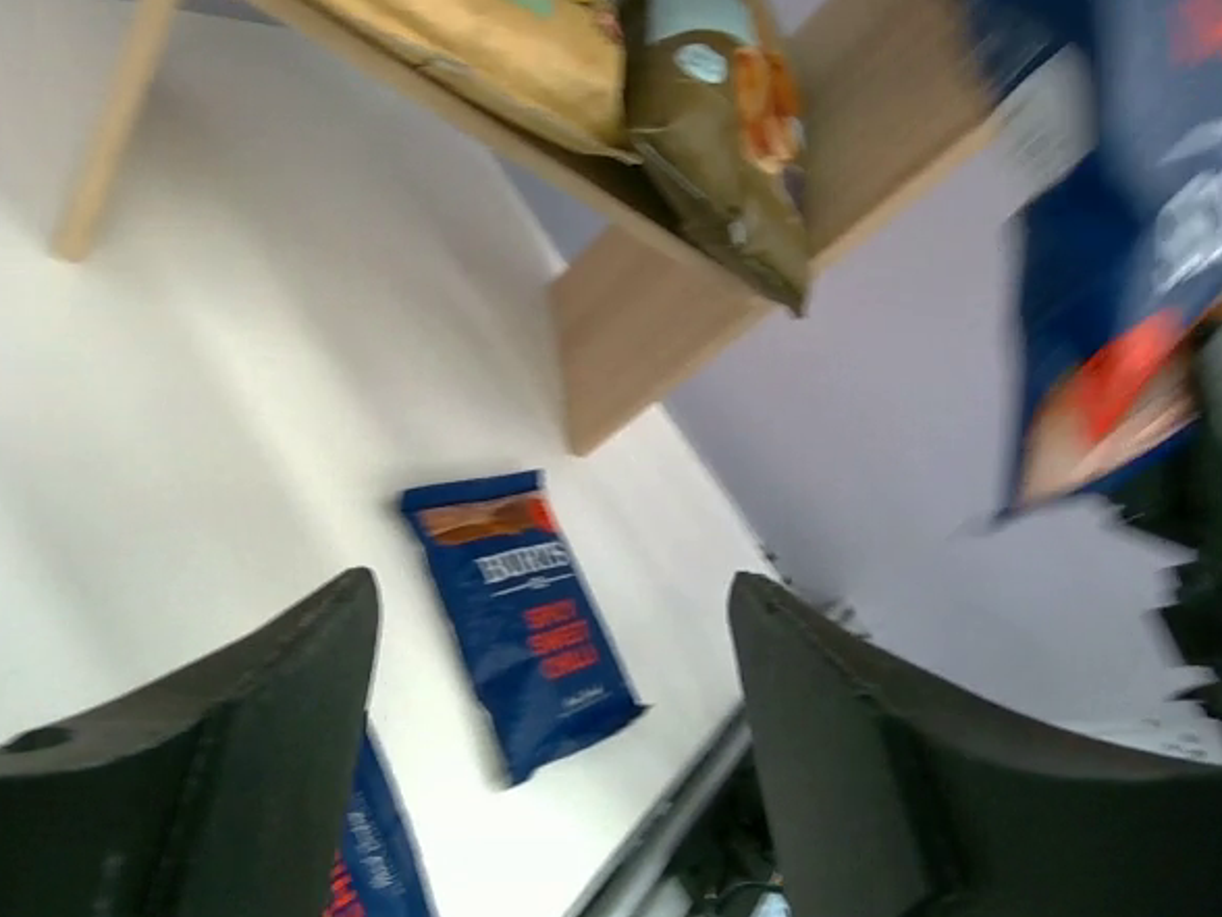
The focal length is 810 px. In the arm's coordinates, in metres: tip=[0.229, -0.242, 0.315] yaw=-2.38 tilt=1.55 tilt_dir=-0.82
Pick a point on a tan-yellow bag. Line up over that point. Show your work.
Tan-yellow bag: pixel (522, 50)
Spot straight below the gripper: (114, 891)
Offset right in the picture ~ 0.006 m
Offset up in the picture ~ 0.326 m
Picture right, in the arm's axes = (cos(yaw), sin(yaw)) = (cos(-2.38), sin(-2.38)) = (-0.724, -0.690)
Picture up, in the arm's axes = (-sin(yaw), cos(yaw)) = (0.690, -0.724)
Move = offset right * picture right + offset up * picture up = 0.006 * (-0.724, -0.690) + 0.326 * (0.690, -0.724) = (0.221, -0.240) m
Target = tip + move = (0.229, -0.242) + (0.221, -0.240) = (0.450, -0.482) m
Distance to move = sqrt(0.221**2 + (-0.240)**2) = 0.326 m
Lined up before moving (within 0.02 m)? 0.326 >= 0.02, so no
